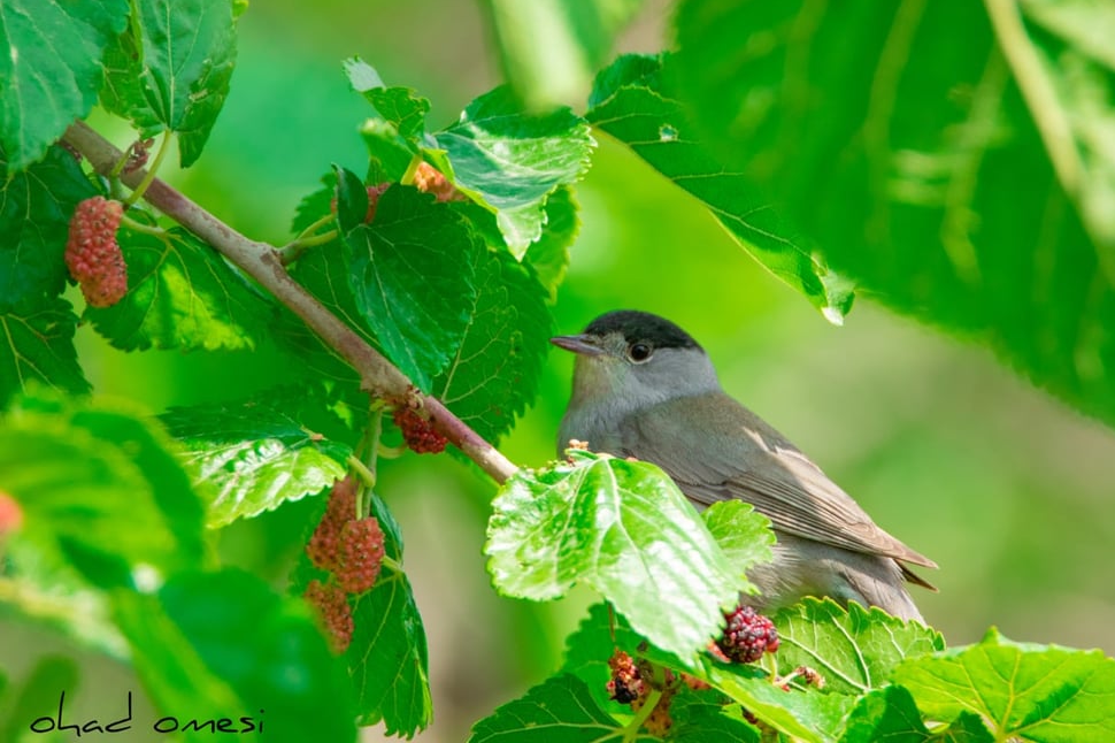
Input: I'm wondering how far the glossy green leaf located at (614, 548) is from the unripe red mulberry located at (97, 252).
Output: About 135 mm.
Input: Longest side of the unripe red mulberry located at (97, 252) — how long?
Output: About 25 mm.
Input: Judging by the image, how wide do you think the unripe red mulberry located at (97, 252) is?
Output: About 13 mm.
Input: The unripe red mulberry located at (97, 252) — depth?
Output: About 468 mm.
